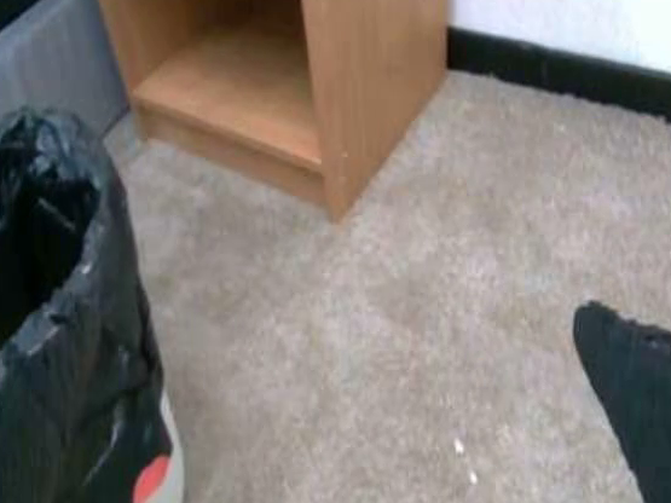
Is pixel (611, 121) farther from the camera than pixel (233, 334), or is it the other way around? pixel (611, 121)
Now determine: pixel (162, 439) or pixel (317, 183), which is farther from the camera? pixel (317, 183)
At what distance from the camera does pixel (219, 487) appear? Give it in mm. about 573 millimetres
